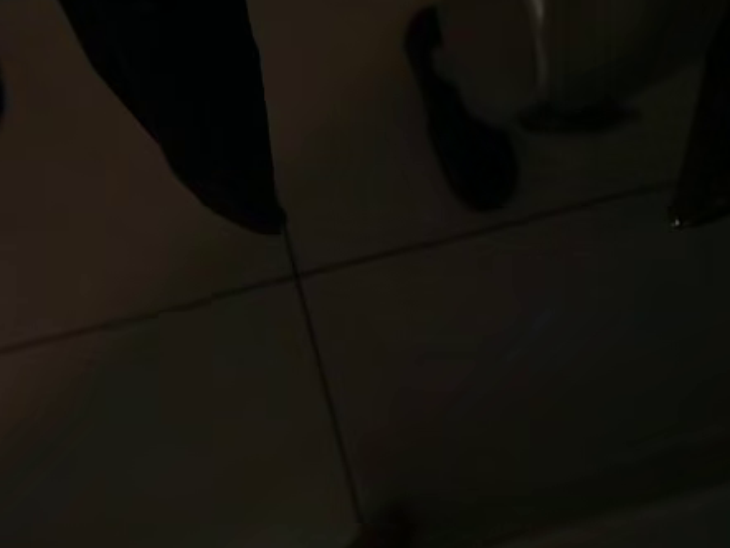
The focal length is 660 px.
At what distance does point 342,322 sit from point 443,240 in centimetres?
13.0

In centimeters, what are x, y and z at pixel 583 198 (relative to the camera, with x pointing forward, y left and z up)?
(63.8, -21.7, 7.5)

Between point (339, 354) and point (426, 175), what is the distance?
0.197m

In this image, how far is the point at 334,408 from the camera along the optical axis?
2.188 feet

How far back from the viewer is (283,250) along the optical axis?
2.101 ft

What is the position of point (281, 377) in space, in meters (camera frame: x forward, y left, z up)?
(0.654, 0.081, -0.102)

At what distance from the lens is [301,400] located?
25.65 inches

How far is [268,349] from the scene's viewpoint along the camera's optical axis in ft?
2.146

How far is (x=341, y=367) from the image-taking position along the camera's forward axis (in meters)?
0.664

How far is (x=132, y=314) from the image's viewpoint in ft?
2.183

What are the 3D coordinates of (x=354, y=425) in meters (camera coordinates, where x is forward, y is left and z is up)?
(0.666, 0.010, -0.154)

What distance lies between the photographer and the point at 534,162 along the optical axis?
63.7 cm

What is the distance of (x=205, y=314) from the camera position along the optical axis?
26.05 inches

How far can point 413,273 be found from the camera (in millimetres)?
654
